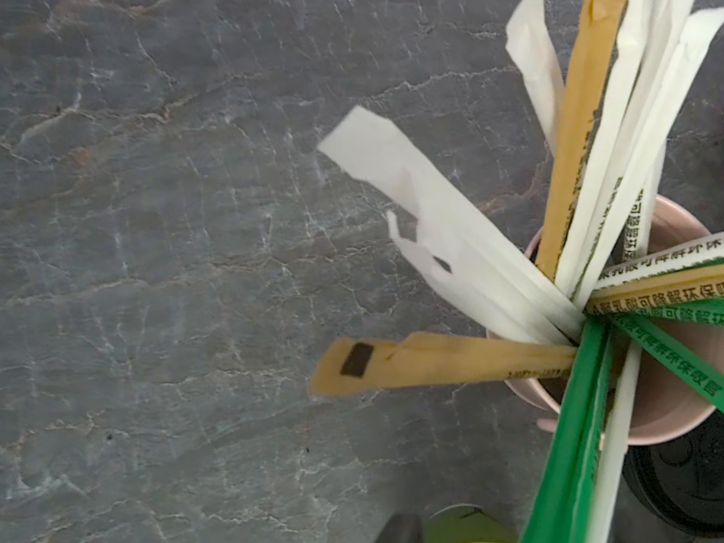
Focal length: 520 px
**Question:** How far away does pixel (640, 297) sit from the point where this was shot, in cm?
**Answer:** The distance from the camera to pixel (640, 297) is 19.8 cm.

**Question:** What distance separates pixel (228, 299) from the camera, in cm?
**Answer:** Measured from the camera, pixel (228, 299) is 32.4 cm away.

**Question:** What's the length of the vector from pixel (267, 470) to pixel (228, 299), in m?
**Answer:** Measured in 3D, the distance from pixel (267, 470) to pixel (228, 299) is 0.090 m.

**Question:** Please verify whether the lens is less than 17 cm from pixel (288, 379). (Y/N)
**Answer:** N.

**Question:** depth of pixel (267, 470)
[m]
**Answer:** The estimated depth of pixel (267, 470) from the camera is 0.307 m.

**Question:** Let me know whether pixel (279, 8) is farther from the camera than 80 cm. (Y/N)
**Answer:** N.

